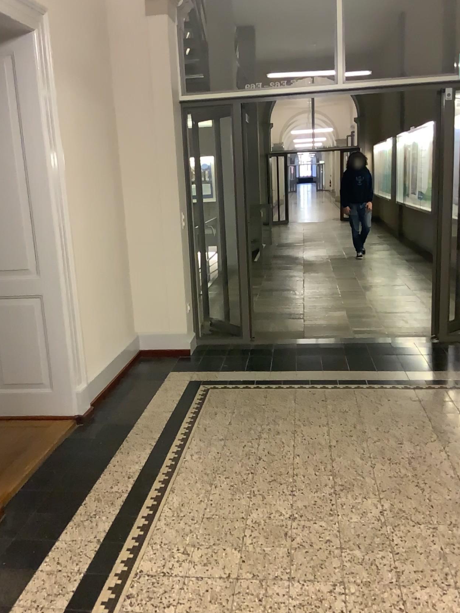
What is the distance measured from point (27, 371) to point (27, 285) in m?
0.57

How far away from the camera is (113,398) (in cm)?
415

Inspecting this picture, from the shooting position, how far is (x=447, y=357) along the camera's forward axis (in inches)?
182

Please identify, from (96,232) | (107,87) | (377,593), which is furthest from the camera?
(107,87)

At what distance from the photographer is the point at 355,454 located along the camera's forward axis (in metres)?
3.19

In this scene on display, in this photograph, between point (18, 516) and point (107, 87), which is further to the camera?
point (107, 87)

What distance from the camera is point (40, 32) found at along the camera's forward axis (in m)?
3.30

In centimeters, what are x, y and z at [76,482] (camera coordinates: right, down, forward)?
(-78, 90, 302)

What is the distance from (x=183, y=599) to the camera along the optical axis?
218 centimetres

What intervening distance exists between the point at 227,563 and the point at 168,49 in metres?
3.83

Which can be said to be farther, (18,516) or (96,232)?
(96,232)

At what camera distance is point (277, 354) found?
193 inches

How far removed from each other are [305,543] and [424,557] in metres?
0.47

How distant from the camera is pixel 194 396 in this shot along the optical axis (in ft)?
13.6

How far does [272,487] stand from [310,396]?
124 cm

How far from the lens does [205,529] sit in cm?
259

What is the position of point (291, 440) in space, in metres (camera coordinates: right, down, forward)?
(0.35, 0.77, 3.40)

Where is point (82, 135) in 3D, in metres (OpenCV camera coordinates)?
(-1.01, -1.18, 4.02)

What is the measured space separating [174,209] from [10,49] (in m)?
1.90

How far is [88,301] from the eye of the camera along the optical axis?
4.09 m

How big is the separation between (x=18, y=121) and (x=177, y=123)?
1.66 meters

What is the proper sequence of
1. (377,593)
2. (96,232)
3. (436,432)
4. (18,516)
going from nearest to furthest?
(377,593) → (18,516) → (436,432) → (96,232)
